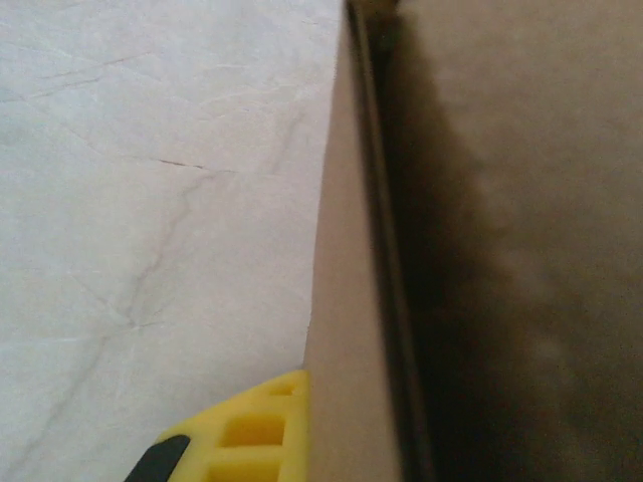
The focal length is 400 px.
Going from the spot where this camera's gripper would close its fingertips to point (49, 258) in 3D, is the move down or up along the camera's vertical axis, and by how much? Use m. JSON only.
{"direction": "up", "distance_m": 0.029}

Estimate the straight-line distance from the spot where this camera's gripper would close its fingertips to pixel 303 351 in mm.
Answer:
61

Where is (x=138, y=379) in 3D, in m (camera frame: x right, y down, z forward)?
(-0.060, 0.046, 0.133)

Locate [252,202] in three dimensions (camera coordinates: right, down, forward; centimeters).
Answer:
(-2.7, -1.7, 17.1)

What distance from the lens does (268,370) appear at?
146 mm

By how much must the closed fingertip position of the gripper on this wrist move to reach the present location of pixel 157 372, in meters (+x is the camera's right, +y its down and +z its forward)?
(-0.055, 0.010, 0.043)

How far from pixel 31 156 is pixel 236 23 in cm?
12.1

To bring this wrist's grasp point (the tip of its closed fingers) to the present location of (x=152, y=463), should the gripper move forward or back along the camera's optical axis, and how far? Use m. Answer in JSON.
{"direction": "back", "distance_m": 0.037}

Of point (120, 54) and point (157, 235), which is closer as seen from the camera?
point (157, 235)

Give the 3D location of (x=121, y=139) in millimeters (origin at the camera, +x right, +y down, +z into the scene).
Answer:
(-82, -43, 164)

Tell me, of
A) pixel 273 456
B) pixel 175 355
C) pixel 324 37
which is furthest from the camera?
pixel 324 37

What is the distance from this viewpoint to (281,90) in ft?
0.65

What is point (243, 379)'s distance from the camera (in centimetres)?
14.2

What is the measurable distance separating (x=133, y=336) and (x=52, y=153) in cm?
8.1

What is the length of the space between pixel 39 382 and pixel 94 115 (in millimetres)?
106

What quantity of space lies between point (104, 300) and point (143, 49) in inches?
4.75

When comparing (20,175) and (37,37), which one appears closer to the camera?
(20,175)

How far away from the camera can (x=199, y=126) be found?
177 millimetres

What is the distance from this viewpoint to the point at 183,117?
0.580ft

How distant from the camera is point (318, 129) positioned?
0.645 feet

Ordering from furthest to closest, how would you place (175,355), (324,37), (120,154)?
1. (324,37)
2. (120,154)
3. (175,355)

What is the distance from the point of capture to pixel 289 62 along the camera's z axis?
20.8 cm

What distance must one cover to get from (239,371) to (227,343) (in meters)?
0.01

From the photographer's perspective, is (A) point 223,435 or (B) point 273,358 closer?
(A) point 223,435

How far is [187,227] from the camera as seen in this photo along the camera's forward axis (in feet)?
0.52

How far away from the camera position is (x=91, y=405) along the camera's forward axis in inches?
4.97

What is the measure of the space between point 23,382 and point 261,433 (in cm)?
9.8
